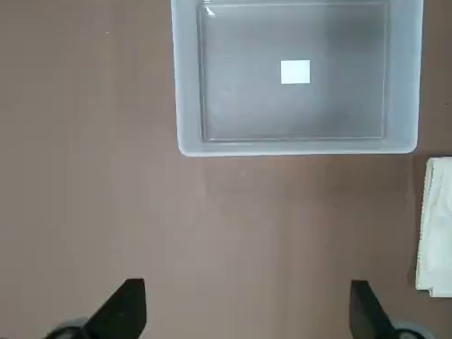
gripper to the box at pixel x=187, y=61 move?? left right up down fwd back
Answer:
The arm brings its fingertips to the box by translating the gripper 11.3 centimeters to the left, 16.6 centimeters up and 36.0 centimeters forward.
